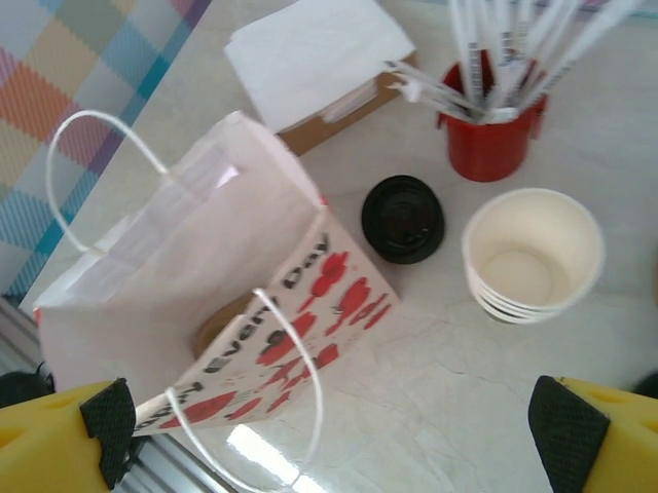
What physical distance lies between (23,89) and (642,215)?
843 millimetres

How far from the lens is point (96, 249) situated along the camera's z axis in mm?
293

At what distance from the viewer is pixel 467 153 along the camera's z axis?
1.441ft

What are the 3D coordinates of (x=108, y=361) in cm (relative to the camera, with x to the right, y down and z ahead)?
(-17.0, 8.9, 31.5)

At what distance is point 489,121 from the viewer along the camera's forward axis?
36.9cm

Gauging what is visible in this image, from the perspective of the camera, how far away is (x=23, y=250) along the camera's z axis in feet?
2.30

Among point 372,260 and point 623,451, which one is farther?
point 372,260

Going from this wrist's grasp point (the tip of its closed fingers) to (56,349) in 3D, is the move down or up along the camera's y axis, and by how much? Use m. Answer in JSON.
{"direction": "down", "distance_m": 0.036}

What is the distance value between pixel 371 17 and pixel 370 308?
392 millimetres

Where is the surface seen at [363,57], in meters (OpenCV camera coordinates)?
(0.051, -0.248, 0.522)

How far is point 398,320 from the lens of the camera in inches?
18.27

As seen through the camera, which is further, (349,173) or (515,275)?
(349,173)

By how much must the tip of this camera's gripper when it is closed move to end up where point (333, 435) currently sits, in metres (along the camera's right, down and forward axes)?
(0.009, 0.174, 0.354)

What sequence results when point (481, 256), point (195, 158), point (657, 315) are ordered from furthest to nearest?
1. point (657, 315)
2. point (481, 256)
3. point (195, 158)

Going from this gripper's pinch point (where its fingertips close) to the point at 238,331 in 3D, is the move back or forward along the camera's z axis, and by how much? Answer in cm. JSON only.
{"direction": "forward", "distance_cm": 14.8}

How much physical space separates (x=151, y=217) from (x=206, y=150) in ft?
0.22

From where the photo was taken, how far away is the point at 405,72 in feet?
1.13

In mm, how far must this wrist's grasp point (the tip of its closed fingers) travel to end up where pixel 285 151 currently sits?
202

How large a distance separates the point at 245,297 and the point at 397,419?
0.21m

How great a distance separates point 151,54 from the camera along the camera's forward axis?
770mm

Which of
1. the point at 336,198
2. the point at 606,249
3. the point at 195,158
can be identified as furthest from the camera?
the point at 336,198

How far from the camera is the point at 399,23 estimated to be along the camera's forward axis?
1.975ft

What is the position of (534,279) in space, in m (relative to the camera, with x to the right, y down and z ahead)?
(0.192, 0.029, 0.367)

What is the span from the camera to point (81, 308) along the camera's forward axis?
0.31m

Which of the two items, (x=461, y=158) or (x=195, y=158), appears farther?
(x=461, y=158)

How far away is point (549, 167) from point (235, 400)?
1.377 ft

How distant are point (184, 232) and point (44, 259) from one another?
0.57 metres
